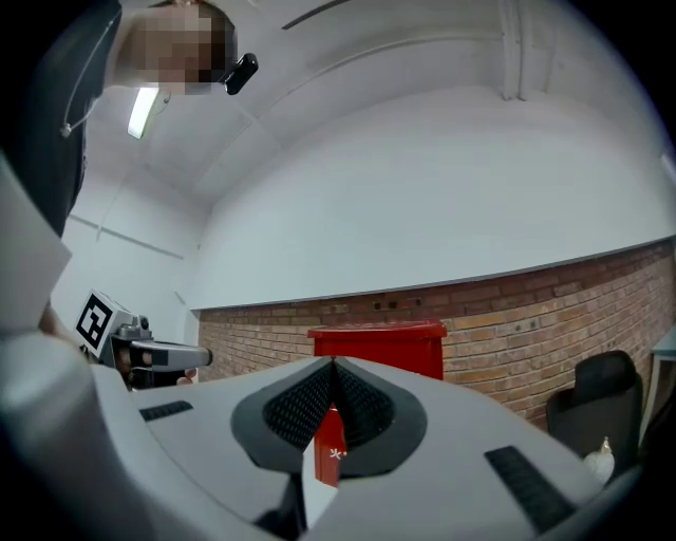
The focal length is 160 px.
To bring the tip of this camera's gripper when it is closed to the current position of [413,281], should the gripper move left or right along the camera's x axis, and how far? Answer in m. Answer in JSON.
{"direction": "right", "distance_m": 0.311}

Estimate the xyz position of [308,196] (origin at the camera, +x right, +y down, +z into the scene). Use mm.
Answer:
(-209, -521, 1047)

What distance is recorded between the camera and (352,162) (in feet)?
3.149

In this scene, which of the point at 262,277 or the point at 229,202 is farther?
the point at 229,202

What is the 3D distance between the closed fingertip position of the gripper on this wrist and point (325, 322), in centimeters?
81.4

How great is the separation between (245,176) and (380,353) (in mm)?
2409

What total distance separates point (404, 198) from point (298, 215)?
67.9 centimetres

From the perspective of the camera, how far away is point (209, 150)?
4.345 feet

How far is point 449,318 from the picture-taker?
2.013ft

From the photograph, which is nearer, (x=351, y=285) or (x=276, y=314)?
(x=351, y=285)

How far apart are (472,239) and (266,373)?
0.778m

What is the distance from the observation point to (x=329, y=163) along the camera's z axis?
41.96 inches

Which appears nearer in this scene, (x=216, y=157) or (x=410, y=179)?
(x=410, y=179)

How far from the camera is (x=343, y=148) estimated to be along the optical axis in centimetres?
104.8

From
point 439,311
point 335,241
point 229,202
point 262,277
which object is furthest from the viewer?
point 229,202

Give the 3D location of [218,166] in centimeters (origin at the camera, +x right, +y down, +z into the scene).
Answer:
(-154.2, -133.1, 153.7)

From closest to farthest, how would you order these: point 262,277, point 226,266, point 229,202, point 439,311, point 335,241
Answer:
point 439,311, point 335,241, point 262,277, point 226,266, point 229,202

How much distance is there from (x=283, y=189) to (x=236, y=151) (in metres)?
1.036

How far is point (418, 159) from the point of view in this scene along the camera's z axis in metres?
0.747

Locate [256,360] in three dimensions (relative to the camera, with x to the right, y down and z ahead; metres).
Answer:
(-0.636, 0.696, 1.055)

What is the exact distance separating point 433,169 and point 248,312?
1.625 m

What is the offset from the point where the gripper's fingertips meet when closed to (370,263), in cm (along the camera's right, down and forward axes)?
(15.1, -8.4, 61.7)

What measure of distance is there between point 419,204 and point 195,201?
3.007m

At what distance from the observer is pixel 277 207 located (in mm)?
1187

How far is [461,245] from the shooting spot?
561 millimetres

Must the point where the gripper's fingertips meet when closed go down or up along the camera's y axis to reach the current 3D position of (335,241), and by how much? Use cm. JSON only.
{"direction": "up", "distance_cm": 20.9}

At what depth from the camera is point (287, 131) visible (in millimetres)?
1318
